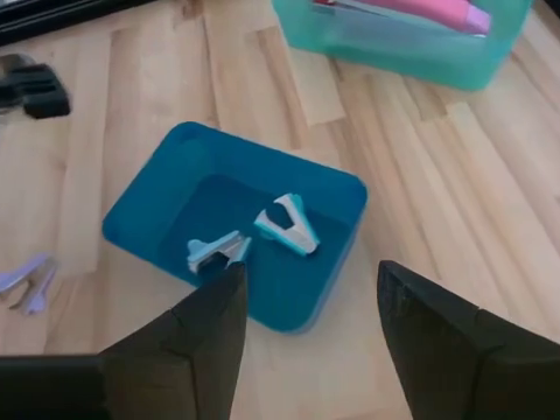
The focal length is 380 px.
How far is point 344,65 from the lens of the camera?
428 mm

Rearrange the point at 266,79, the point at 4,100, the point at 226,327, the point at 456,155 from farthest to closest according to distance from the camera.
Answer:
1. the point at 266,79
2. the point at 456,155
3. the point at 4,100
4. the point at 226,327

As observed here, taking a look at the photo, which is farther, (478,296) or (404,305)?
(478,296)

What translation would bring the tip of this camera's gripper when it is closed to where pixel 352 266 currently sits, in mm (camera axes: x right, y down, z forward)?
(51, 29, 209)

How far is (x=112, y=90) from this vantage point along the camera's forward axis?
0.481 meters

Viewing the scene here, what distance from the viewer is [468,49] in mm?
353

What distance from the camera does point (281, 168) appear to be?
1.045 ft

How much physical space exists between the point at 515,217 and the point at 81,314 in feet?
1.278

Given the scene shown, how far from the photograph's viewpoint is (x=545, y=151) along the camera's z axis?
336mm

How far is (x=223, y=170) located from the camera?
375 millimetres

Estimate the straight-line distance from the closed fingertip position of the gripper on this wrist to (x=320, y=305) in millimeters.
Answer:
165

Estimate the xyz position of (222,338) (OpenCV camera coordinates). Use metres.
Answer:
(-0.011, 0.025, 0.072)

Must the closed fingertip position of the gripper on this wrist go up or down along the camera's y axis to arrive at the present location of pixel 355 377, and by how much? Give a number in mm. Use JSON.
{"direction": "down", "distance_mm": 105}

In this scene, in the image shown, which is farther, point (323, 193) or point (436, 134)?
point (436, 134)

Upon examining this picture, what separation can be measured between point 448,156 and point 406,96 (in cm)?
8.5

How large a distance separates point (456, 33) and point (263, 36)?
0.231m

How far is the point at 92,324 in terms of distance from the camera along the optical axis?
13.18 inches

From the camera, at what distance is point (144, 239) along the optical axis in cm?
34.2

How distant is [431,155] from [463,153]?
2.9 cm

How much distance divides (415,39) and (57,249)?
1.366 ft

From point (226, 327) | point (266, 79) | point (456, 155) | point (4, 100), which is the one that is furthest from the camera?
point (266, 79)

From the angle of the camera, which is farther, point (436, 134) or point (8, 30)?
point (8, 30)

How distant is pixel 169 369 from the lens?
0.156 feet

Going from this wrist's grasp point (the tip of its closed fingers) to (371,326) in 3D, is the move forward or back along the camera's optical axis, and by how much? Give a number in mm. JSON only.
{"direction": "forward", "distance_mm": 184}

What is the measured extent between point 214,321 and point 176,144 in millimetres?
297

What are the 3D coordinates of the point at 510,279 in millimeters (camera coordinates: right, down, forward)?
(180, 54, 291)

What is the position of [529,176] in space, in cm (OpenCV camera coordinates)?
(21.8, -2.9, 32.7)
